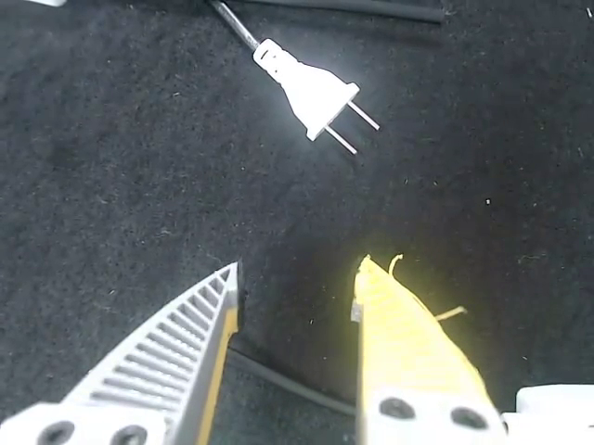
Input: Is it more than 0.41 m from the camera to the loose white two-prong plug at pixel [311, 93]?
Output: no
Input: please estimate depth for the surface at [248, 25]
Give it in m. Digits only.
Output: 0.175
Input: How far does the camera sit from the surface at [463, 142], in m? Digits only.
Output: 0.171
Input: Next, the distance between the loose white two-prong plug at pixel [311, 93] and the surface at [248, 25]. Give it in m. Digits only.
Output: 0.040
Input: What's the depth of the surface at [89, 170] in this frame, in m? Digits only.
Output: 0.166
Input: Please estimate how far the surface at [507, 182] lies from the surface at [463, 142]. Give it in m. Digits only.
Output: 0.023
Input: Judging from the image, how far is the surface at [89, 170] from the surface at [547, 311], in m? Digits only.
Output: 0.186
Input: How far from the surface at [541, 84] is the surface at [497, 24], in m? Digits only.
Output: 0.031
